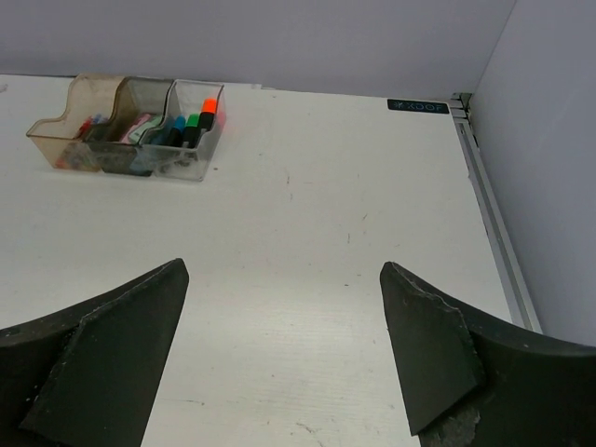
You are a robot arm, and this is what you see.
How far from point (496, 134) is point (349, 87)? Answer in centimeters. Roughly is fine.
28 centimeters
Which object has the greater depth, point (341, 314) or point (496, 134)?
point (496, 134)
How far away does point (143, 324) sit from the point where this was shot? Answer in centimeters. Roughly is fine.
11 centimeters
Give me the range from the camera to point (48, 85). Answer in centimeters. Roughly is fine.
68 centimeters
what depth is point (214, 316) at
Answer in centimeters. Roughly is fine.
41 centimeters
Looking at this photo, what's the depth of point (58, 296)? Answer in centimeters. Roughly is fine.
42 centimeters
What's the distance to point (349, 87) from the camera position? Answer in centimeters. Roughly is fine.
71 centimeters
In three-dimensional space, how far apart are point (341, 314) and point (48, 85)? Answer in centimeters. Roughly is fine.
69 centimeters
